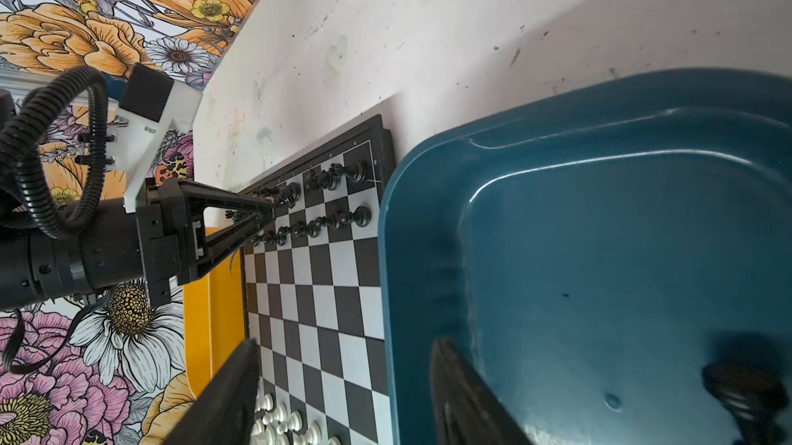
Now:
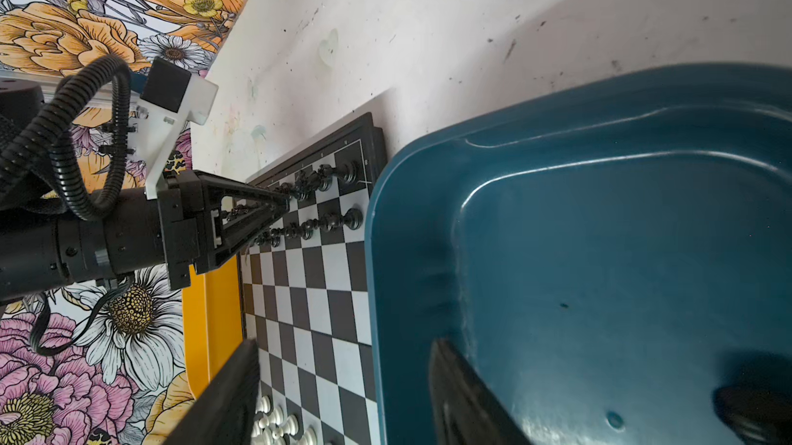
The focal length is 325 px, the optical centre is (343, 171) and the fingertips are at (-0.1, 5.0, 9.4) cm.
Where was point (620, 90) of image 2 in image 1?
[619, 92]
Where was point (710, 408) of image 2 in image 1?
[699, 383]
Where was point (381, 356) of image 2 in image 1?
[393, 348]
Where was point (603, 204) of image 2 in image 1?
[602, 199]
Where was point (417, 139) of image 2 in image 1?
[425, 140]
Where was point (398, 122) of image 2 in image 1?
[406, 123]
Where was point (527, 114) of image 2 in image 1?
[531, 115]
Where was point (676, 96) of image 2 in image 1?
[669, 99]
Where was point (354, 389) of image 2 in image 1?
[361, 383]
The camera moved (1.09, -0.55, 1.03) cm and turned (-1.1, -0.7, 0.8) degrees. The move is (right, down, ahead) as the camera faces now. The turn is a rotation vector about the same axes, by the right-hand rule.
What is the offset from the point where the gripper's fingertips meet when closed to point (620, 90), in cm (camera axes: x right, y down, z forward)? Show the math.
In image 1: (619, 92)
Lens distortion: small
With the camera's turn undone = (619, 92) rotated by (1.1, 0.7, -0.8) degrees = (626, 81)
Parallax in y = 81 - 90 = -9 px, too small to triangulate
Depth ≈ 8.9 cm
Right of the camera = (x - centre x) * depth / focal length = (620 - 343) * 8.9 / 325 = 7.6 cm
Down from the camera = (y - centre y) * depth / focal length = (90 - 171) * 8.9 / 325 = -2.2 cm
Offset = (right, down, depth) - fingertips = (7.6, -2.2, 8.9) - (-0.1, 5.0, 9.4) = (7.7, -7.2, -0.5) cm
Between the fingers? no
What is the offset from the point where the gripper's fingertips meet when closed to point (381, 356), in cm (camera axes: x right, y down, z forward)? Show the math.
In image 1: (393, 348)
Lens distortion: small
With the camera's turn undone = (393, 348) rotated by (1.1, 0.7, -0.8) degrees = (399, 340)
Parallax in x = 399 - 381 = 18 px
Pixels from centre = 399 - 343 = 56 px
Depth = (focal length * move right - pixels from centre * move ahead) / parallax = (325 * 1.09 - 56 * 1.03) / 18 = (354.25 - 57.68) / 18 = 296.57 / 18 = 16.5 cm
Right of the camera ≈ 1.9 cm
Down from the camera ≈ 8.8 cm
Offset = (right, down, depth) - fingertips = (1.9, 8.8, 16.5) - (-0.1, 5.0, 9.4) = (2.0, 3.8, 7.1) cm
Between the fingers? no
